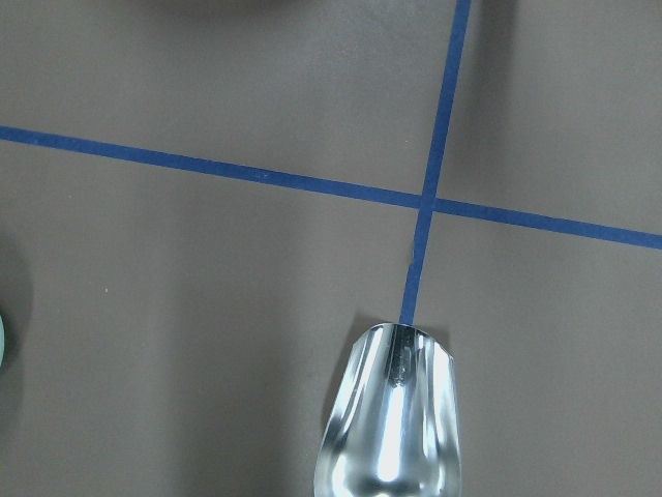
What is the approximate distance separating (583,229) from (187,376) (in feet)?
1.009

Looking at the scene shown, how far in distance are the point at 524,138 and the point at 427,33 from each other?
10.2 centimetres

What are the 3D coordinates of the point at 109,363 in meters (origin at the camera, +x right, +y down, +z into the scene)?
(-0.165, 0.087, 0.354)

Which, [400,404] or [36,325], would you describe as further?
[36,325]

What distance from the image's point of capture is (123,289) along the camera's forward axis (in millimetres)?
352

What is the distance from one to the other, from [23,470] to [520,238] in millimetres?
407

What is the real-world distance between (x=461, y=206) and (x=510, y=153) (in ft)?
0.167

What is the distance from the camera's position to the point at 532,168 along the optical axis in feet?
1.123

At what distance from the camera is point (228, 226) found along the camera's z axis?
34.9 centimetres

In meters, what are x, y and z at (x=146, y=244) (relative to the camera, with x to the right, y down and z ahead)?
(-0.136, -0.001, 0.351)

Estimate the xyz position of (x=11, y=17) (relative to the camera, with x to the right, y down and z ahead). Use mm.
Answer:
(-233, -167, 346)

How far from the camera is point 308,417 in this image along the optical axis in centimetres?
35.3

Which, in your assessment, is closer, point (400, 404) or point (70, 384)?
point (400, 404)

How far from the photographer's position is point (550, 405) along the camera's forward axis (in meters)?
0.349

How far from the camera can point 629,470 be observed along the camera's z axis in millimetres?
349

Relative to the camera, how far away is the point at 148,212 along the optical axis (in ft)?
1.147

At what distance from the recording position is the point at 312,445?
1.161 feet

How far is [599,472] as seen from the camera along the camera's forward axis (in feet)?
1.148

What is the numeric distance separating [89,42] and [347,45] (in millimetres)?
186

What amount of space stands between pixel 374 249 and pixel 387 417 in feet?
0.387
